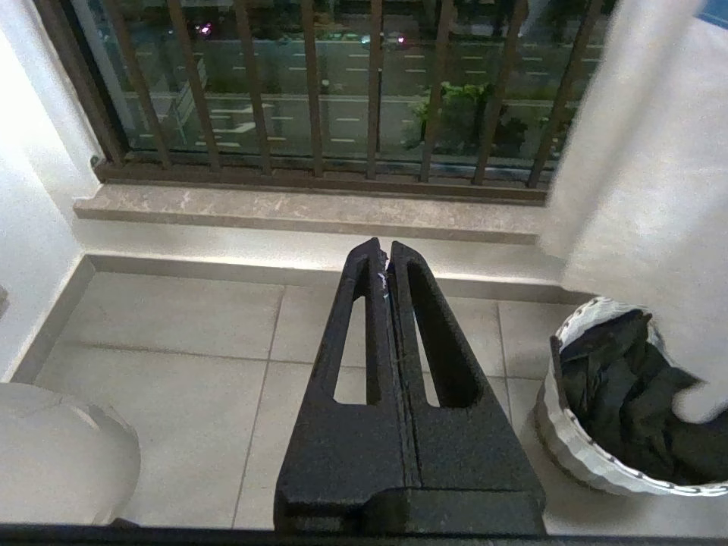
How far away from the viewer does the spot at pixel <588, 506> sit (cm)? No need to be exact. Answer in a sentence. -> I'd say 107 cm.
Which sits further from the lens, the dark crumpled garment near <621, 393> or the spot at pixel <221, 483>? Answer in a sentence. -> The spot at pixel <221, 483> is the farther one.
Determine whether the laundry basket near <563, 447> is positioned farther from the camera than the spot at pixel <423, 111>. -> No
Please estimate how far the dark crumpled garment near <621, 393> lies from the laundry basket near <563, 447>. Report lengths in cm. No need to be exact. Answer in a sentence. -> The distance is about 14 cm.
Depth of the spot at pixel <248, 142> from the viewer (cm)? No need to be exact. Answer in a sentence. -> The spot at pixel <248, 142> sits about 118 cm away.
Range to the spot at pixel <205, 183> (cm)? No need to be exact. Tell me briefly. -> 123 cm or so.
